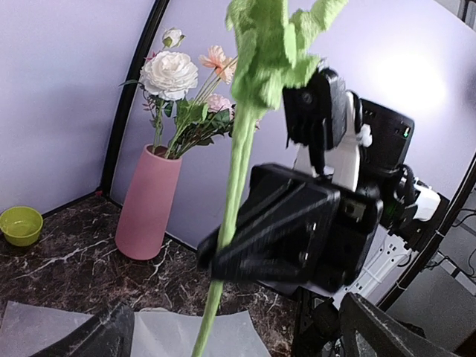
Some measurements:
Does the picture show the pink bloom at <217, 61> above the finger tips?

yes

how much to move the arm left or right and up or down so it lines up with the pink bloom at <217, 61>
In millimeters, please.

left by 29, then up by 107

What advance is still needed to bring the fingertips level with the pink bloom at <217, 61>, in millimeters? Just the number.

385

